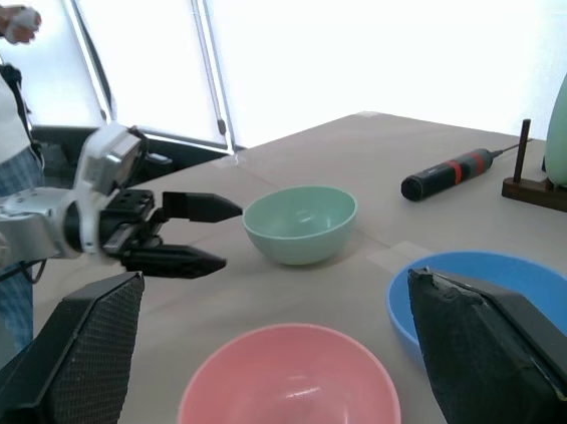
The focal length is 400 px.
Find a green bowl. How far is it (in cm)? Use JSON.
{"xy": [298, 226], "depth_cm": 50.0}
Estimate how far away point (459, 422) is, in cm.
7.6
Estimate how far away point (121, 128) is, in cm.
31.8
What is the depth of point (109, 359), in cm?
7.7
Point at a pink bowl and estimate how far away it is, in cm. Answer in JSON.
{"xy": [293, 401], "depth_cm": 29.4}
